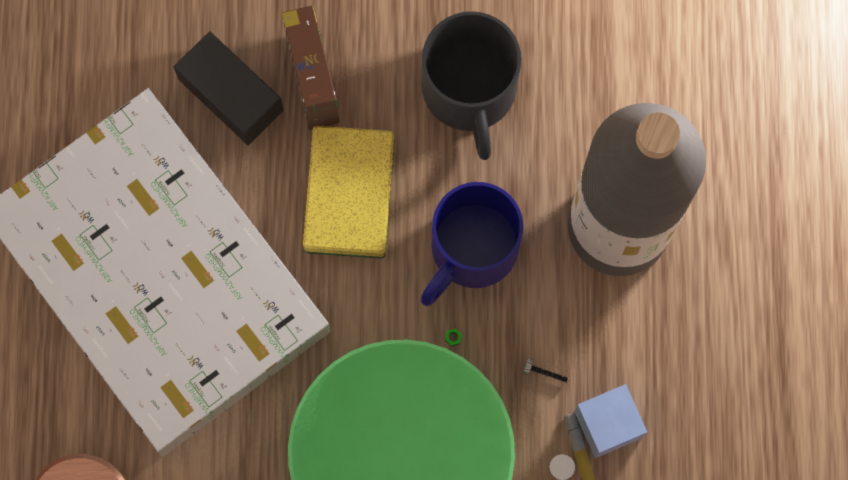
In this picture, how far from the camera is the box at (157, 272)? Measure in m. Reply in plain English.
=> The box at (157, 272) sits 1.80 m from the camera.
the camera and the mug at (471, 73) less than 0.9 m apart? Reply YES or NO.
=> NO.
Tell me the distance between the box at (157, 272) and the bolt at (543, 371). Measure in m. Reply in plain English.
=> The real-world distance between the box at (157, 272) and the bolt at (543, 371) is approximately 0.33 m.
